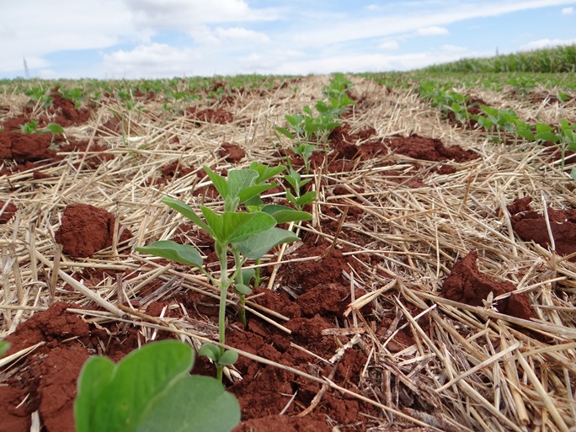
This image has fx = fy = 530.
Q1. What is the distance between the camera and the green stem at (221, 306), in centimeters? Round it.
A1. around 36 cm

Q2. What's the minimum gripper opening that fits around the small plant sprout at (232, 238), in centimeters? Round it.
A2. around 10 cm

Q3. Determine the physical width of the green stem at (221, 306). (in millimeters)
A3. around 3 mm

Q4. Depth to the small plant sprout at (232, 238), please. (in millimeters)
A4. around 347 mm

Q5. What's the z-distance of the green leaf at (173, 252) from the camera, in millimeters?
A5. around 351 mm

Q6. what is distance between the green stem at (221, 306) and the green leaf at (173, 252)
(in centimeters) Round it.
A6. around 5 cm

